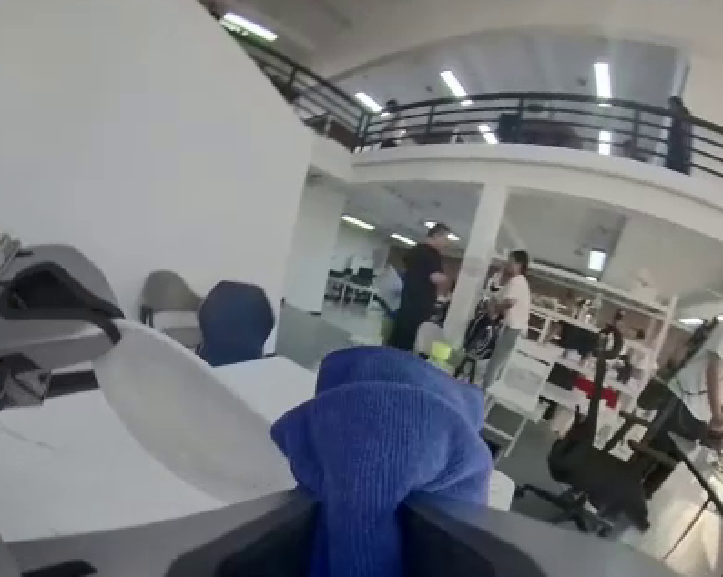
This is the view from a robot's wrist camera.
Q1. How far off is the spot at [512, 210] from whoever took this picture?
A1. 3.844 metres

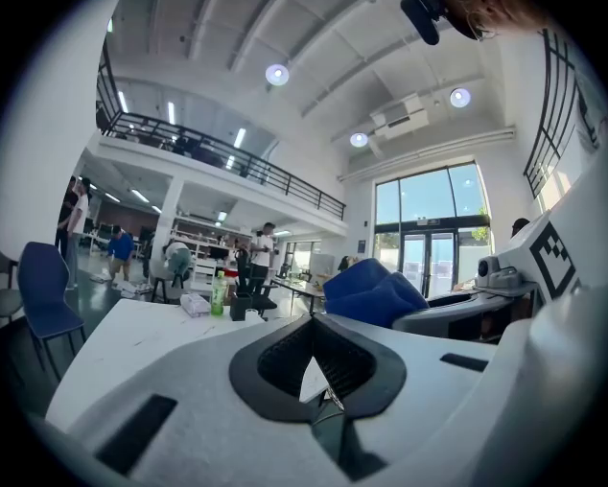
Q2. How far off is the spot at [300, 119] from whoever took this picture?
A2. 4.189 metres

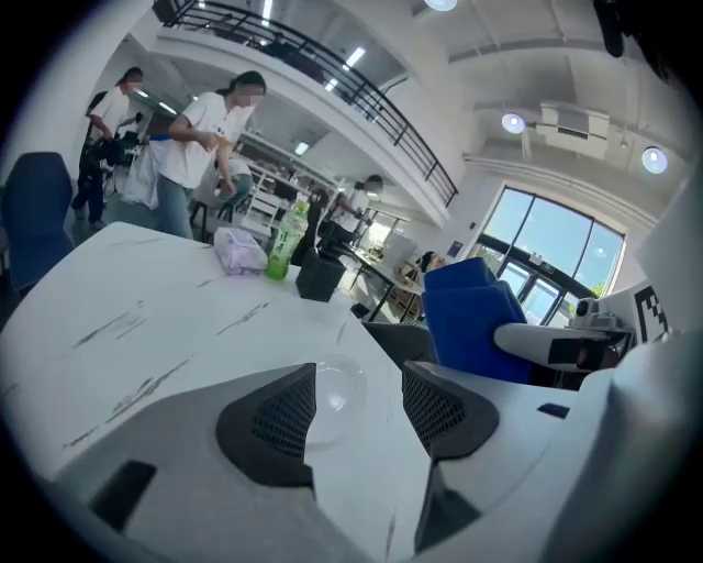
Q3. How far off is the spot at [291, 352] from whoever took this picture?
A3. 0.260 metres

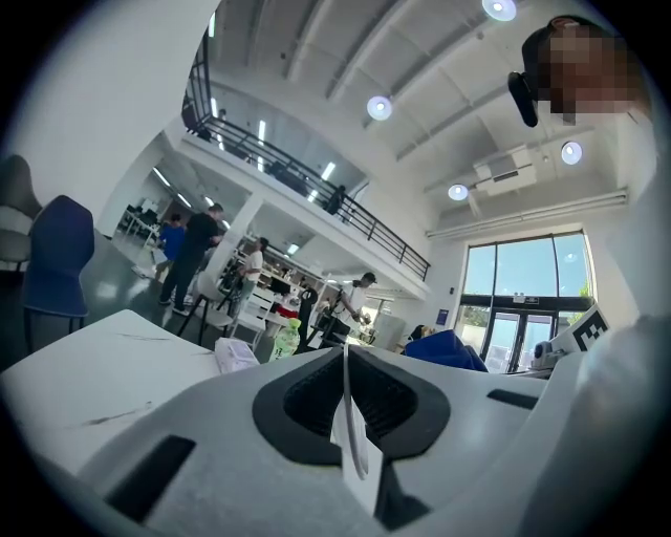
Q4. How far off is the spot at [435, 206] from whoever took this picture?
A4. 5.241 metres

